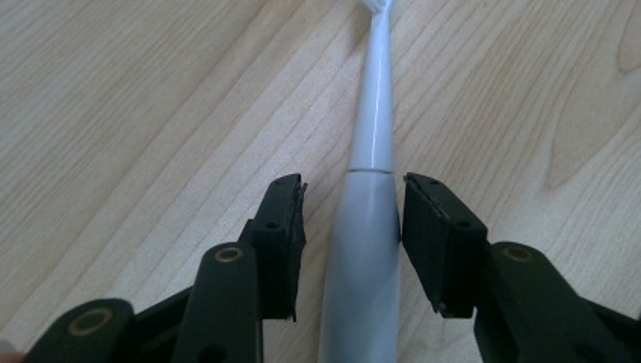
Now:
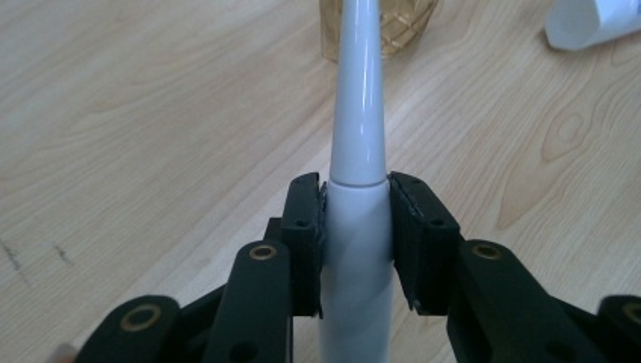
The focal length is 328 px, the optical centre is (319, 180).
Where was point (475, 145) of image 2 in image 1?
[510, 58]
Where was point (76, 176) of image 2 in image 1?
out of view
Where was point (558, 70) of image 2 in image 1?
out of view
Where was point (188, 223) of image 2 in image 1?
[69, 229]
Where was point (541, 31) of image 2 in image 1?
out of view
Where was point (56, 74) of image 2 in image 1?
out of view
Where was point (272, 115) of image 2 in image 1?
[181, 39]
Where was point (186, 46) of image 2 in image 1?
out of view
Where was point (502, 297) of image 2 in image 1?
on the gripper
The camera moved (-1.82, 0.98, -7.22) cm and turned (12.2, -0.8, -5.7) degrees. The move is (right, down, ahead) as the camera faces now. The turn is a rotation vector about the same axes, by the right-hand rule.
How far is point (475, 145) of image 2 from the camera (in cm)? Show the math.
Match in image 1: (510, 58)
Lens distortion: small
Without the rotation = (510, 58) rotated by (-12.2, 0.8, 5.7) degrees = (514, 151)
Parallax in x = 514 − 475 = 39 px
Pixels from centre = 514 − 319 = 195 px
Depth = (focal length × move right − pixels from centre × move ahead) / parallax = (328 × (-1.82) − 195 × (-7.22)) / 39 = (-596.96 − (-1407.9)) / 39 = 810.94 / 39 = 20.8 cm
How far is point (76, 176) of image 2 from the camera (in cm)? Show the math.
Match in image 1: out of view, so can't triangulate
Depth ≈ 19.5 cm
